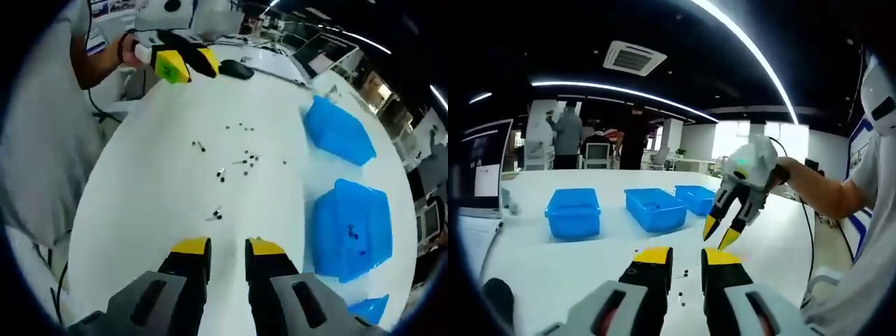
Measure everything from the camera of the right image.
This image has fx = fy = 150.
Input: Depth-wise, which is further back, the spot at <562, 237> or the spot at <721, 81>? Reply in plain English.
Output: Of the spot at <562, 237> and the spot at <721, 81>, the more distant from the viewpoint is the spot at <721, 81>.
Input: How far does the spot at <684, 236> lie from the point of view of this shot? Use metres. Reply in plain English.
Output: The camera is separated from the spot at <684, 236> by 0.32 metres.
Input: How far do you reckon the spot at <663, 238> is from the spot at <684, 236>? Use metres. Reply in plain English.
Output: The straight-line distance between the spot at <663, 238> and the spot at <684, 236> is 0.05 metres.
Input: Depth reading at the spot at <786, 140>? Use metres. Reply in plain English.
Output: From the viewpoint of this photo, the spot at <786, 140> is 3.71 metres away.
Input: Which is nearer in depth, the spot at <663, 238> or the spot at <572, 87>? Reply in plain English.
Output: When the spot at <663, 238> and the spot at <572, 87> are compared by distance to the camera, the closer is the spot at <663, 238>.
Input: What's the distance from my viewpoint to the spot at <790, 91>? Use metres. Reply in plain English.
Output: The spot at <790, 91> is at a depth of 2.10 metres.
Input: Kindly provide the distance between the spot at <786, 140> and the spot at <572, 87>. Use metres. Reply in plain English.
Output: The straight-line distance between the spot at <786, 140> and the spot at <572, 87> is 6.59 metres.
